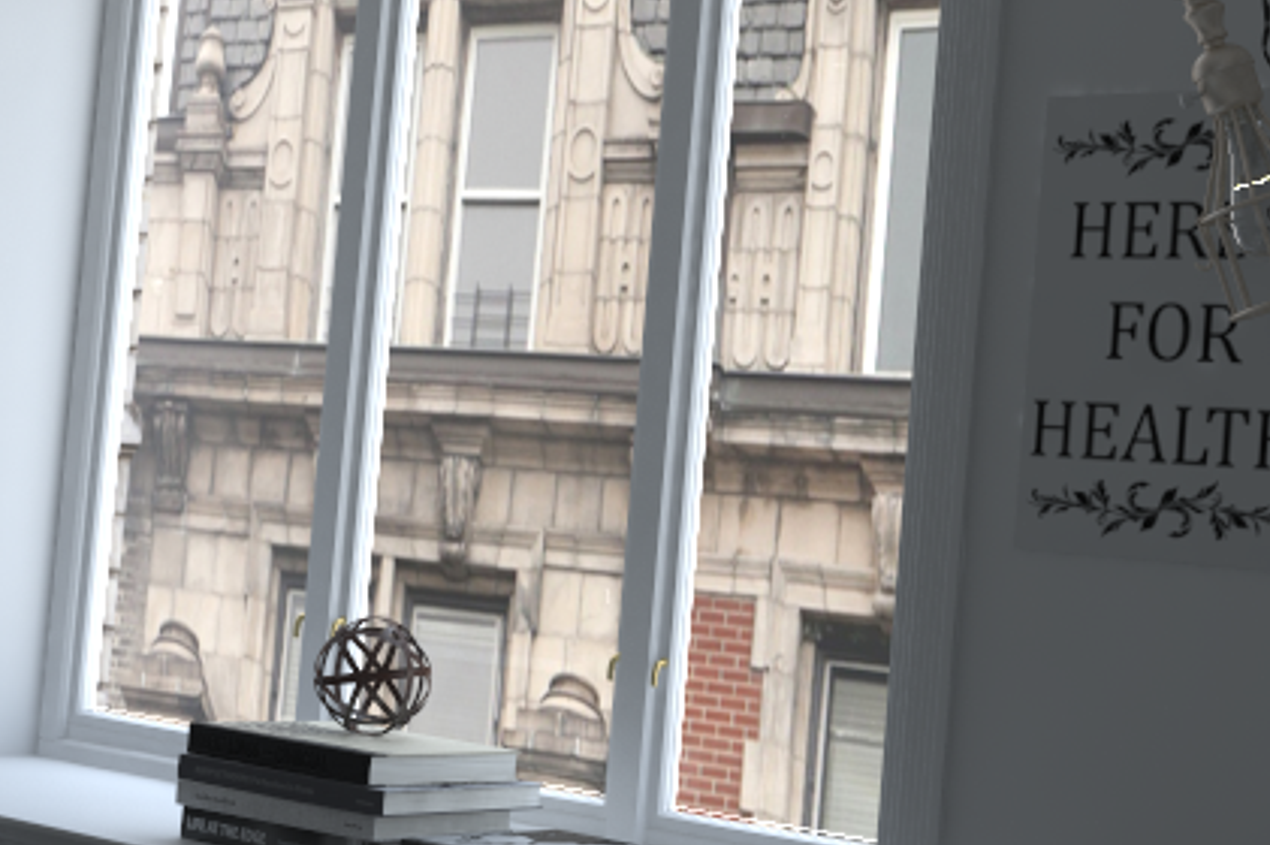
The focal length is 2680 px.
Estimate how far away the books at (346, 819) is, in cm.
329.6
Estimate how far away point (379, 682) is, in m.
3.272
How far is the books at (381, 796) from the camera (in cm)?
329.9
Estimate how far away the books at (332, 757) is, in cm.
330.6
